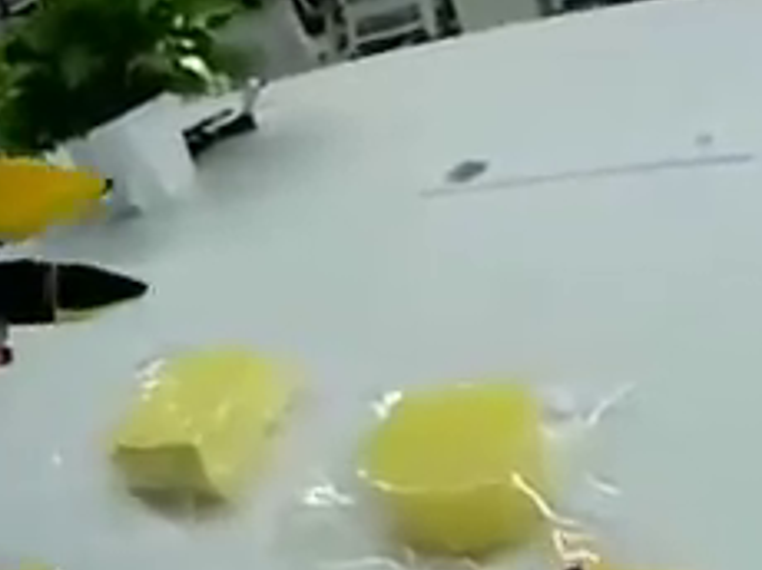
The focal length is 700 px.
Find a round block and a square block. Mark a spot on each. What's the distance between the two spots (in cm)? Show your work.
Round block: pixel (458, 468), depth ≈ 26.6 cm
Square block: pixel (200, 422), depth ≈ 35.5 cm
Gap in the image plane ≈ 11.7 cm
Depth gap = 35.5 - 26.6 = 8.9 cm
Straight-line distance = √(gap in the image plane² + depth gap²) = √(11.7² + 8.9²) = 14.7 cm
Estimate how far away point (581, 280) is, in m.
0.407
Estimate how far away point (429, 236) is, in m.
0.534
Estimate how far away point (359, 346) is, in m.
0.440
